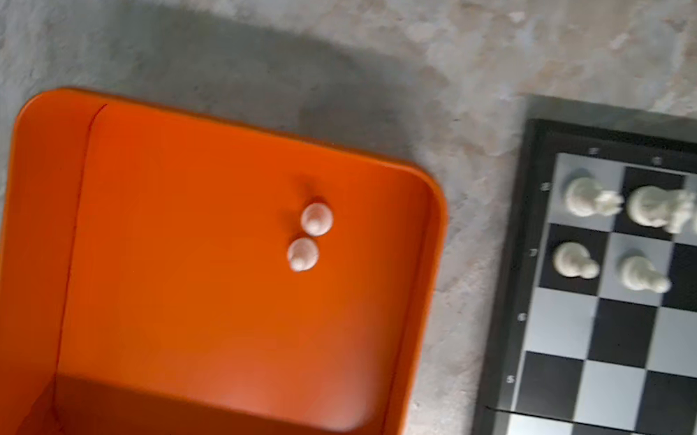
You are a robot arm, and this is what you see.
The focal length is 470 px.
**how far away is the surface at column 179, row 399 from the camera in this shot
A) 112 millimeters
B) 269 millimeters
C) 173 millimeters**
B) 269 millimeters

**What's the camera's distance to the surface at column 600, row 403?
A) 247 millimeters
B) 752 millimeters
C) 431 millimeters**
A) 247 millimeters

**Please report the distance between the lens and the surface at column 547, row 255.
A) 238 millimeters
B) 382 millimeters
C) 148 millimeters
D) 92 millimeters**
A) 238 millimeters

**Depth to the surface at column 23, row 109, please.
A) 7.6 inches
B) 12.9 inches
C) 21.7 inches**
A) 7.6 inches

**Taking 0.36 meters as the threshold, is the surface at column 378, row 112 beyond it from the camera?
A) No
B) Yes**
A) No

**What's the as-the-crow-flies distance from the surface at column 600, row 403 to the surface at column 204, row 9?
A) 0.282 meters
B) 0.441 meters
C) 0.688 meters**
A) 0.282 meters

